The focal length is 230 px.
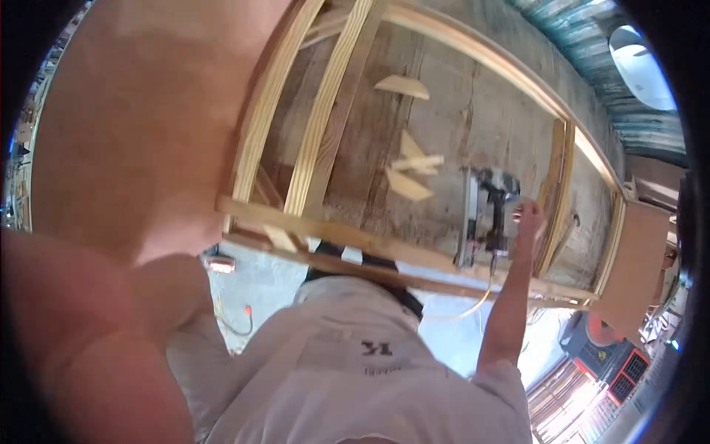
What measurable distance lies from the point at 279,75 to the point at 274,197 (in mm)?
303

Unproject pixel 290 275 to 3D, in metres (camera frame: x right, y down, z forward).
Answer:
(-0.399, 0.319, 1.482)

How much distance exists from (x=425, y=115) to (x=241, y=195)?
51.2 cm

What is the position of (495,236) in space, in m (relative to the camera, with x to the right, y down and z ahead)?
(0.388, 0.023, 0.514)

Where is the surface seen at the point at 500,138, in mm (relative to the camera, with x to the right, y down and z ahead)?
(484, -288, 568)

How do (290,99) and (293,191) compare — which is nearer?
(293,191)

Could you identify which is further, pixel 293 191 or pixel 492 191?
pixel 492 191

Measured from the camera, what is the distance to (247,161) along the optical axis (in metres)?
0.444

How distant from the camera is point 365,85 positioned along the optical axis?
51.7 cm

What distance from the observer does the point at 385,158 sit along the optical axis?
0.564 m

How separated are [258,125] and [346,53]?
261mm

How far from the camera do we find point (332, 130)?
0.446m

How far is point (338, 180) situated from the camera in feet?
1.875

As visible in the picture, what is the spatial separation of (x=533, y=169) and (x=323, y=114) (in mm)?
740

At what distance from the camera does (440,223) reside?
0.608m

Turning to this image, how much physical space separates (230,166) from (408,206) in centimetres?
46.6

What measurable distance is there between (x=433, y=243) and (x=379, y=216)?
18.0 centimetres

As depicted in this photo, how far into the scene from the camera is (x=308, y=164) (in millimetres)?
458

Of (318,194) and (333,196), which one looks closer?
(318,194)

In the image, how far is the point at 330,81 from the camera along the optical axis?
419mm

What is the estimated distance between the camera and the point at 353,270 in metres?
0.563
